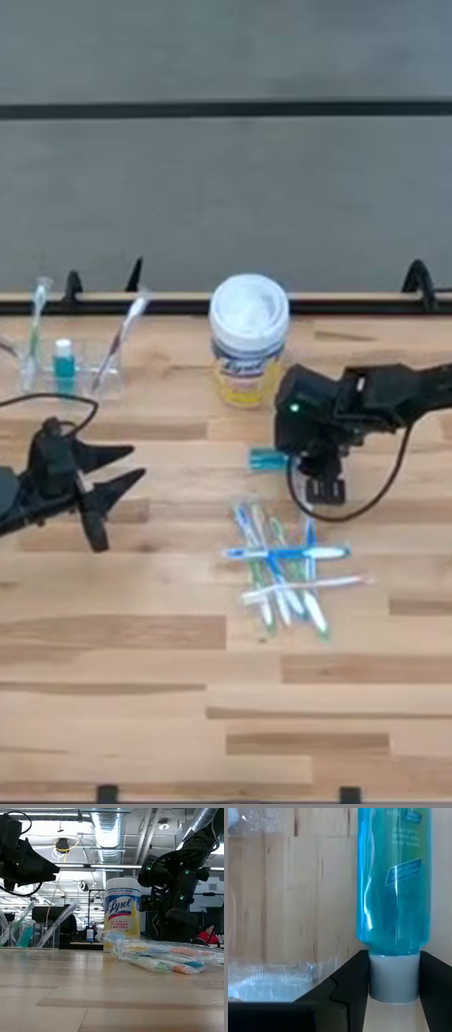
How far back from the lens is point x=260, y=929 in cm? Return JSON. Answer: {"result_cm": 10.7}
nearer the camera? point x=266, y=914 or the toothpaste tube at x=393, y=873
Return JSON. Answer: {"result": "toothpaste tube at x=393, y=873"}
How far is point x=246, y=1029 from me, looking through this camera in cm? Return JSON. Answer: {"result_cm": 3.8}
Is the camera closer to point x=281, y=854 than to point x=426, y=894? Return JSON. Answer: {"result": false}
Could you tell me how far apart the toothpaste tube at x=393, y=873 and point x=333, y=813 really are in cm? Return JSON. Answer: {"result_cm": 4.4}
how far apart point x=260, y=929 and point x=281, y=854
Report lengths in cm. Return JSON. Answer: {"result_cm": 3.6}
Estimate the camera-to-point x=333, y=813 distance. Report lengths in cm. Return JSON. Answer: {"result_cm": 10.2}
